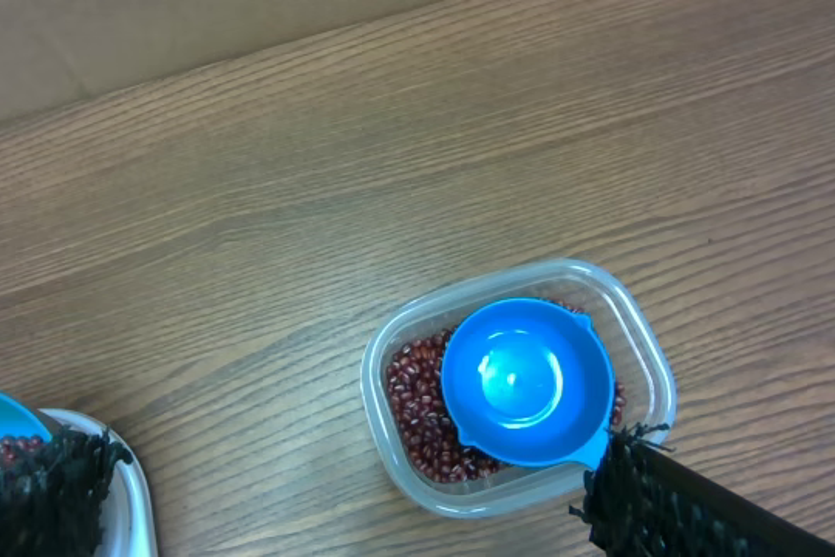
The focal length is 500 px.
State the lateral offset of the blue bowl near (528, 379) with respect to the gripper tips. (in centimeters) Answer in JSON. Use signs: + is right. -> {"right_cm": 9.8}
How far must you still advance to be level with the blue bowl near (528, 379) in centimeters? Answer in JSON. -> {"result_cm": 16.8}
